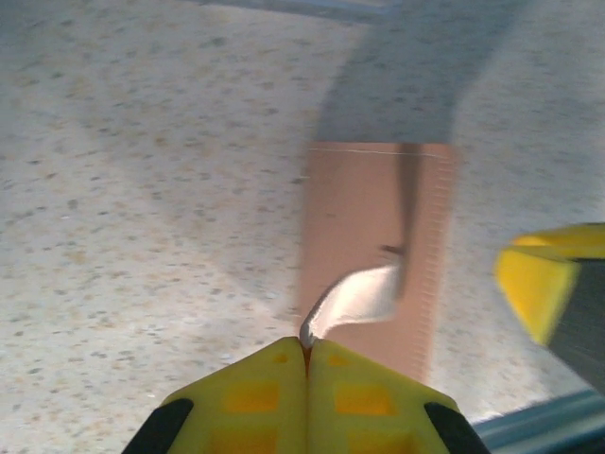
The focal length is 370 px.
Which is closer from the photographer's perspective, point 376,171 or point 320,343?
point 320,343

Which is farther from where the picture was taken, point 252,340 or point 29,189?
point 252,340

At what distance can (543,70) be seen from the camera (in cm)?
22.0

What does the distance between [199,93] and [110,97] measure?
0.038 m

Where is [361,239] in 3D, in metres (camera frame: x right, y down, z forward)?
(0.033, 0.007, 0.205)

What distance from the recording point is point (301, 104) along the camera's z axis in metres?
0.182

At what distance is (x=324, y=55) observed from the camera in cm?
18.0

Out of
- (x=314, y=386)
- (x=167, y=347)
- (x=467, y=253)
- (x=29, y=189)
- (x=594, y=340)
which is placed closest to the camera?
(x=314, y=386)

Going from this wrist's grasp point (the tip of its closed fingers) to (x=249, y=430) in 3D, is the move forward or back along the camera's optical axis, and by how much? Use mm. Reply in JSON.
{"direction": "back", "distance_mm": 36}

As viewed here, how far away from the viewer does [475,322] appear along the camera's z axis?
0.249m

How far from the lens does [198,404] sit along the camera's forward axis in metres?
0.062

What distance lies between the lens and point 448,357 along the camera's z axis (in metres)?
0.248

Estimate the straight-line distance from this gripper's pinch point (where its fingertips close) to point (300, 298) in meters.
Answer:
0.112

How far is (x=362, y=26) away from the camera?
183mm

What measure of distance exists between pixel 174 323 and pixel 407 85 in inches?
6.90

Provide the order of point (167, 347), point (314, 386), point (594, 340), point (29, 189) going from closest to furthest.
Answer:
1. point (314, 386)
2. point (594, 340)
3. point (29, 189)
4. point (167, 347)

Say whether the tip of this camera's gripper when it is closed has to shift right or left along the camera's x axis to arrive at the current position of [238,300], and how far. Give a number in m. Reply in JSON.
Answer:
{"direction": "left", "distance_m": 0.035}

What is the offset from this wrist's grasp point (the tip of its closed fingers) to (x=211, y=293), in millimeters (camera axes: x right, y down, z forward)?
(-48, 0, 96)

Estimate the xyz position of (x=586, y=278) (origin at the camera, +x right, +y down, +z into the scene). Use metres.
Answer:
(0.097, 0.018, 0.124)

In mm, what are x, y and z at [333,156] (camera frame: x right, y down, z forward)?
(16, -36, 192)

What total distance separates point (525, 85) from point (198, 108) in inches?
7.52

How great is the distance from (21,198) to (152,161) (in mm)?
56

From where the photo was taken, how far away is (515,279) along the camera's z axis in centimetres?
15.1

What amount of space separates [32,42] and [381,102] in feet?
0.517

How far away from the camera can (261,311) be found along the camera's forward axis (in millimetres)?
200

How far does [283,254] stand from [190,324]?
0.060 metres

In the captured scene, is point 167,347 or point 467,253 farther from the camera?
point 467,253
